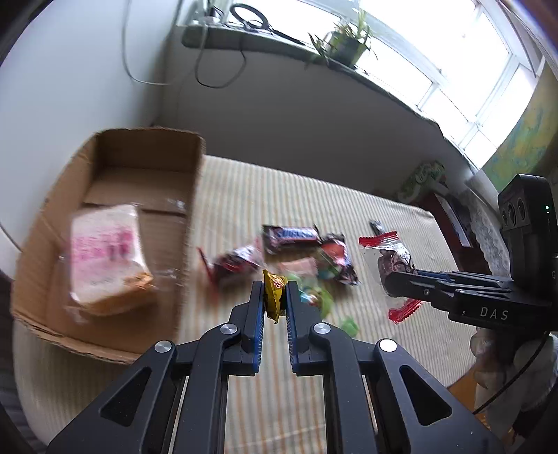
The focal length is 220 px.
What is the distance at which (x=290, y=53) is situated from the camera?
46.1 cm

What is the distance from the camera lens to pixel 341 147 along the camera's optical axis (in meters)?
0.75

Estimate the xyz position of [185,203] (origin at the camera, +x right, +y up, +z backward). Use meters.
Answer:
(-0.113, 0.035, -0.253)

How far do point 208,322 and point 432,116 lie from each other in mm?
2184

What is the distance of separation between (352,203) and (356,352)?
13.66 inches

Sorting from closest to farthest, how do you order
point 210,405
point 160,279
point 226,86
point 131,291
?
1. point 210,405
2. point 131,291
3. point 160,279
4. point 226,86

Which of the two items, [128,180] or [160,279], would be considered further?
[128,180]

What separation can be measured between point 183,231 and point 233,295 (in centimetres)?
9.2

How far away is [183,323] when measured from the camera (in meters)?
0.18

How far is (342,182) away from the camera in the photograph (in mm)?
903

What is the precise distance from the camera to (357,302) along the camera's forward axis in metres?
0.26

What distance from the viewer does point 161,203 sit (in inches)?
9.49

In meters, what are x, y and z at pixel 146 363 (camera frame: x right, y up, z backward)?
(-0.045, -0.046, -0.055)

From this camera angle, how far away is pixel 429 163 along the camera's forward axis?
0.79m

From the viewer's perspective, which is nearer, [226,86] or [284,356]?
[284,356]

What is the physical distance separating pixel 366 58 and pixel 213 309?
5.491ft

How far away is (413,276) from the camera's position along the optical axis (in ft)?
0.45
